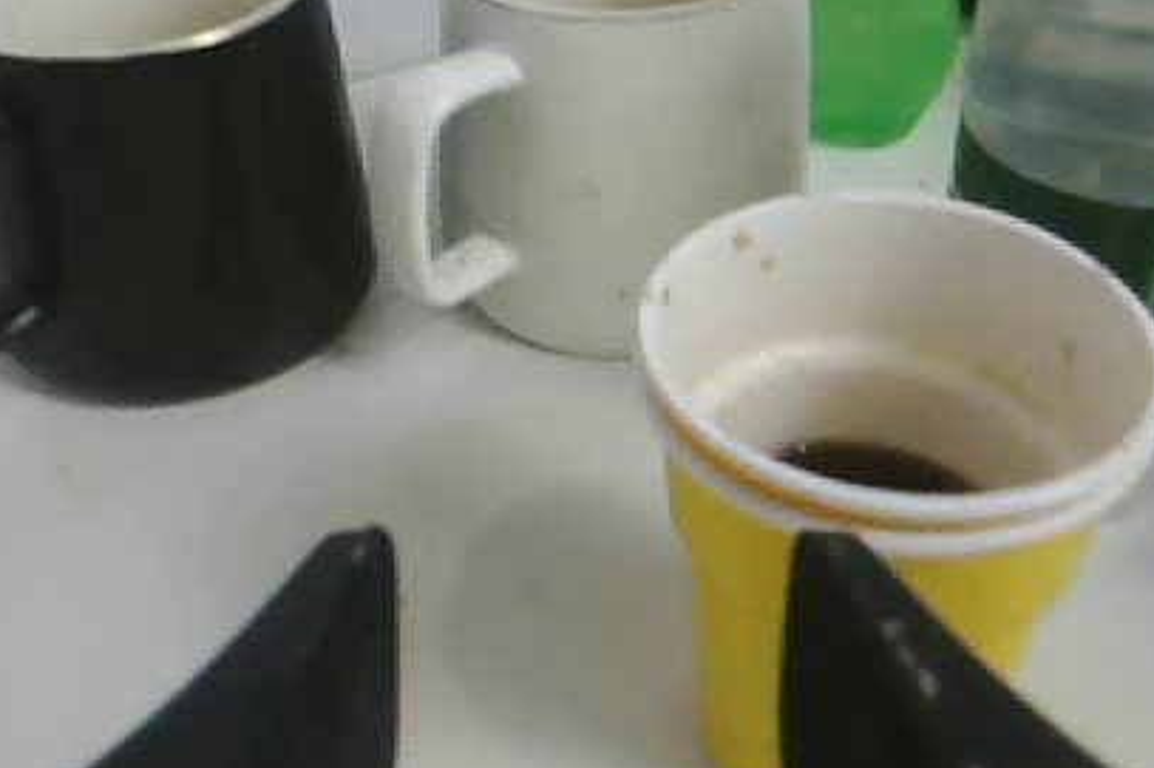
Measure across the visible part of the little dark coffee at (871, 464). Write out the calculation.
True size ≈ 3.2 cm
Endpoints: (778, 449), (977, 482)
Apparent size = √((977 − 778)² + (482 − 449)²) = 202 px
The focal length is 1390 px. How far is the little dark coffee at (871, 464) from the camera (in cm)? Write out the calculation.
Depth = focal length × true size / apparent size = 1390 × 3.2 / 202 = 22.0 cm
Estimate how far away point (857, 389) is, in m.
0.23
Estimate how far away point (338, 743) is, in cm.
9.6
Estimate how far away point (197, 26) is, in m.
0.34
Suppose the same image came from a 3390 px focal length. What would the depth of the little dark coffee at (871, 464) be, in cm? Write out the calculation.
Depth = focal length × true size / apparent size = 3390 × 3.2 / 202 = 53.7 cm
